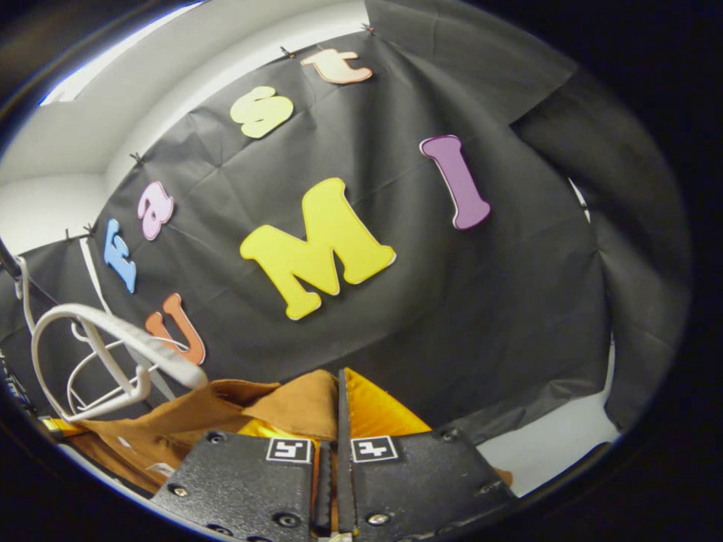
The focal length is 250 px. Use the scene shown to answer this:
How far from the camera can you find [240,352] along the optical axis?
0.637 meters

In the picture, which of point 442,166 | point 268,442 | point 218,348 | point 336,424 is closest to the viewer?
point 268,442

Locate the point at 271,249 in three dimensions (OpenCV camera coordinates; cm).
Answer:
(-23.5, -6.5, 60.1)

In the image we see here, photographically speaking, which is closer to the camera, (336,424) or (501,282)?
(336,424)

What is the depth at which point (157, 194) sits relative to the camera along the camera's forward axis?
2.027 feet

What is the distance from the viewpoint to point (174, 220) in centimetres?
62.6

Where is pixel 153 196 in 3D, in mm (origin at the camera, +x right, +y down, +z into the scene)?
(-773, -333, 619)

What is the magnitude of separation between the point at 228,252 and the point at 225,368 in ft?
1.424

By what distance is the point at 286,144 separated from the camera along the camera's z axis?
0.594 metres

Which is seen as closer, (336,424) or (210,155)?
(336,424)

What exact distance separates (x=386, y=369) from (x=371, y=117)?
805 mm

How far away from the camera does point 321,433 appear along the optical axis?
0.232ft

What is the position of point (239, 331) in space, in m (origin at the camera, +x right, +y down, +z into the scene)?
(-0.361, 0.206, 0.633)

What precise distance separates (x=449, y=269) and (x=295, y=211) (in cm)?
42.8

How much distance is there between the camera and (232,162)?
609 millimetres

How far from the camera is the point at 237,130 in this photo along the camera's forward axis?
0.598 metres

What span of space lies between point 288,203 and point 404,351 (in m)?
0.547

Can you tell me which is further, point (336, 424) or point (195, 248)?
point (195, 248)

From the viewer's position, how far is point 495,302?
60.3cm

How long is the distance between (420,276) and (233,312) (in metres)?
0.536

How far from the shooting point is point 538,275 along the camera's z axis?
581 mm

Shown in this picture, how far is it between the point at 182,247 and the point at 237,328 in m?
0.359

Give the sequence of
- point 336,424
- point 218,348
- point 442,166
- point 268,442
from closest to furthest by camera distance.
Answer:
point 268,442 → point 336,424 → point 442,166 → point 218,348
